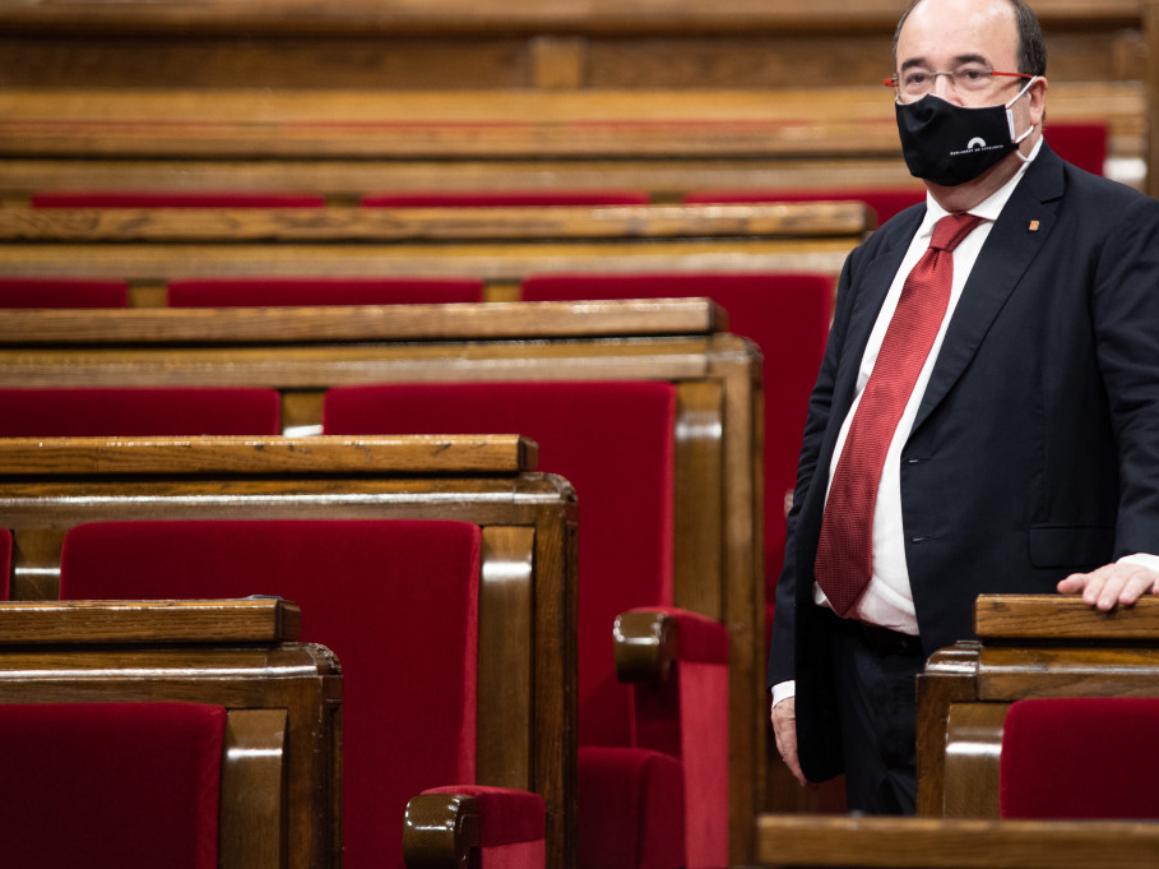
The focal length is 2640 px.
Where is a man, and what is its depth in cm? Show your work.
Location: (983, 401)
Opposite edges: (885, 810), (1033, 14)
Span in pixels = √((1033 − 885)² + (810 − 14)²) = 810 px
Real span ≈ 87.1 cm
Depth = focal length × real span / span in pixels = 2640 × 87.1 / 810 = 283.9 cm
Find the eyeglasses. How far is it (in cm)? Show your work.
Location: (958, 78)
Opposite edges: (884, 83), (1034, 74)
Span in pixels = √((1034 − 884)² + (83 − 74)²) = 150 px
Real span ≈ 16.7 cm
Depth = focal length × real span / span in pixels = 2640 × 16.7 / 150 = 293.9 cm
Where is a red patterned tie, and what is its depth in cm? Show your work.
Location: (884, 419)
Opposite edges: (829, 602), (949, 217)
Span in pixels = √((949 − 829)² + (602 − 217)²) = 403 px
Real span ≈ 44.1 cm
Depth = focal length × real span / span in pixels = 2640 × 44.1 / 403 = 288.9 cm
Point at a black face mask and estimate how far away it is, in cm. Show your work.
Location: (954, 137)
Opposite edges: (899, 142), (1030, 132)
Span in pixels = √((1030 − 899)² + (142 − 132)²) = 131 px
Real span ≈ 14.5 cm
Depth = focal length × real span / span in pixels = 2640 × 14.5 / 131 = 292.2 cm
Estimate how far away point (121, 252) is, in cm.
450.5
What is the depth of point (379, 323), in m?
3.577
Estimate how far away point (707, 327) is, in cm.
348.1
